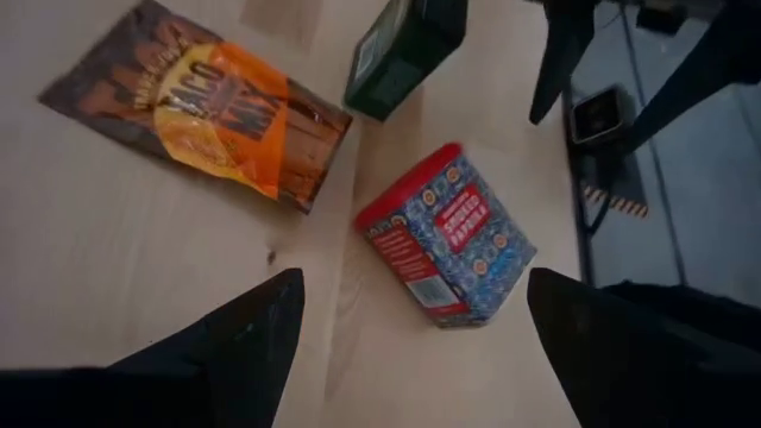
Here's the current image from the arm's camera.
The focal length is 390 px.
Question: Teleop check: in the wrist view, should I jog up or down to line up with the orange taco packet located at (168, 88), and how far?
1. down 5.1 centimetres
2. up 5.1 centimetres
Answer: 2

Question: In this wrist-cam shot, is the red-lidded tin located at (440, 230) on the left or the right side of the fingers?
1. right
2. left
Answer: 1

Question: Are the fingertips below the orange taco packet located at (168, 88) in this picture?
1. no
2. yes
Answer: 2

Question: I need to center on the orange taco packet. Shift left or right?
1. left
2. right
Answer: 1

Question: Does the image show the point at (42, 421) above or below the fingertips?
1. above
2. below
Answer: 2

